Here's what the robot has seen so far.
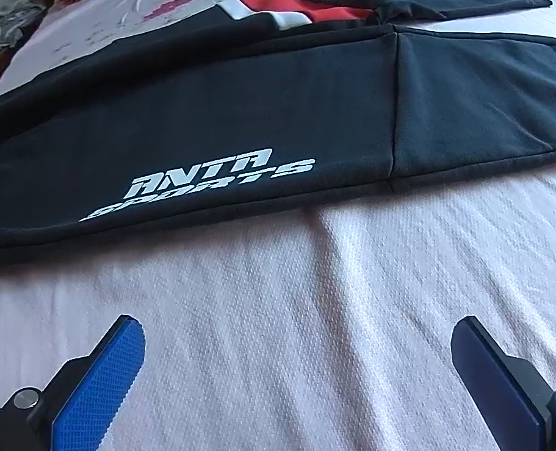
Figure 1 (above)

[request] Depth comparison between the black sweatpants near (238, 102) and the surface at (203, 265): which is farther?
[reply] The black sweatpants near (238, 102)
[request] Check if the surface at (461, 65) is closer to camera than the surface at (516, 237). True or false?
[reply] False
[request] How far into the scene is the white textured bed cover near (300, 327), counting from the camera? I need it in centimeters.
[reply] 15.8 cm
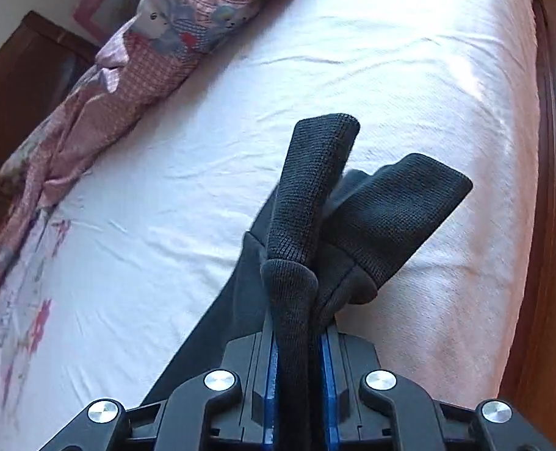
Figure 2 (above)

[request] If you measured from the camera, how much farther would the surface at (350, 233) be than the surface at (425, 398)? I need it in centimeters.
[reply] 4.9 cm
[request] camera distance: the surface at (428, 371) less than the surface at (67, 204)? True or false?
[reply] True
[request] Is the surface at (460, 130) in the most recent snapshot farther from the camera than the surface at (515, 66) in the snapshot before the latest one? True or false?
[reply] False
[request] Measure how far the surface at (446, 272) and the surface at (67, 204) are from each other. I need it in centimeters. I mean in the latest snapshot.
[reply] 86.2 cm
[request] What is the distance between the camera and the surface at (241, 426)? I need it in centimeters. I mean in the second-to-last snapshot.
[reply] 13.6 cm
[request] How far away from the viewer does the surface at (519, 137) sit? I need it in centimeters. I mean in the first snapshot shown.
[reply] 19.5 cm
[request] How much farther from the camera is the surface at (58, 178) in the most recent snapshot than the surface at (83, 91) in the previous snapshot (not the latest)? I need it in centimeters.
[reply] 59.5 cm
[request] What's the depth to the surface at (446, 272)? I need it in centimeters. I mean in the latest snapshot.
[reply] 18.0 cm
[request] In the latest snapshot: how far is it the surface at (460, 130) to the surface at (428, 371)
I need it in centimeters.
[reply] 14.4 cm
